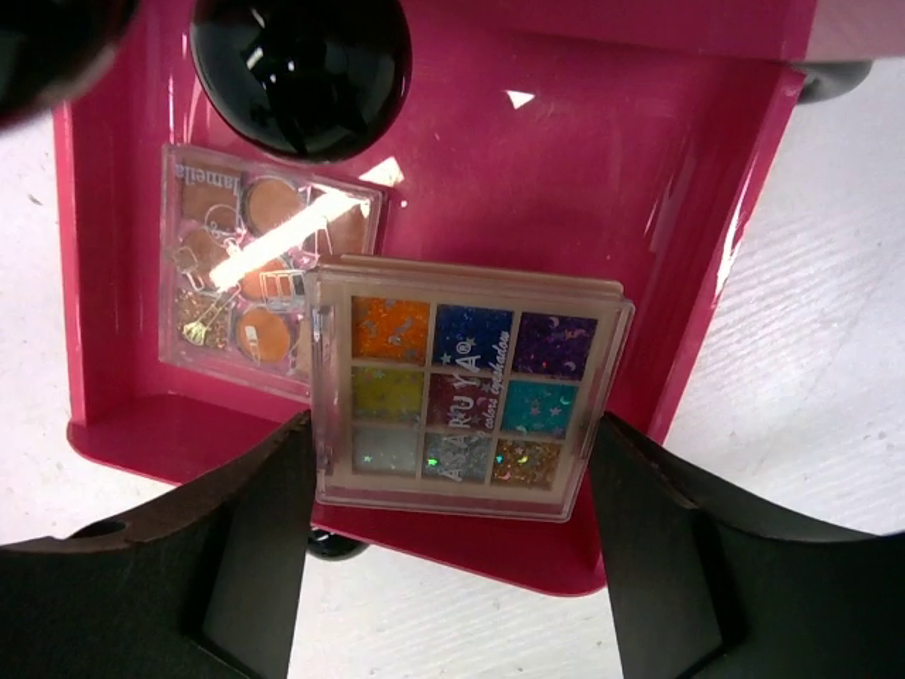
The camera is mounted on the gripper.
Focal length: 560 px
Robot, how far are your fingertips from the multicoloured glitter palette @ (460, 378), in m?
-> 0.023m
